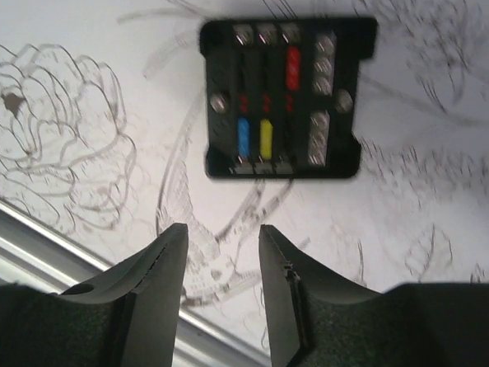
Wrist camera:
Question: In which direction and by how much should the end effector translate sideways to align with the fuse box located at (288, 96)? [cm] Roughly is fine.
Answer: Right: 4 cm

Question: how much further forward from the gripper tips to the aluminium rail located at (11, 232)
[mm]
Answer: Approximately 56 mm

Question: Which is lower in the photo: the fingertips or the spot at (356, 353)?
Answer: The spot at (356, 353)

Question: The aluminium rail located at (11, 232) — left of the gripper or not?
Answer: Yes

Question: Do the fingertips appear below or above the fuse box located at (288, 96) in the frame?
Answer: Below

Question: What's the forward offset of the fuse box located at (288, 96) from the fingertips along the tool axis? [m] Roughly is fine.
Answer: Approximately 0.07 m

